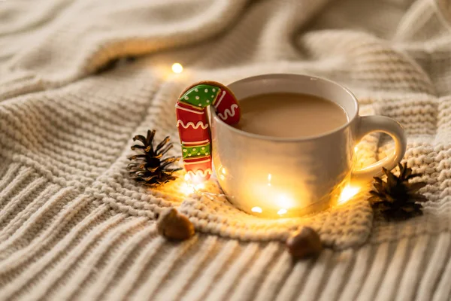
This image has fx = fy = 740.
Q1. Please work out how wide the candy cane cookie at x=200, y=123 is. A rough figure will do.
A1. 0.04 m.

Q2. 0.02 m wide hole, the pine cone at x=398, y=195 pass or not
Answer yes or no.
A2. No.

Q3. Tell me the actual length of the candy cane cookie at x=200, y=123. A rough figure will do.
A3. 0.06 m.

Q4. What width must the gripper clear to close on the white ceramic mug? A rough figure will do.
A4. 0.08 m.

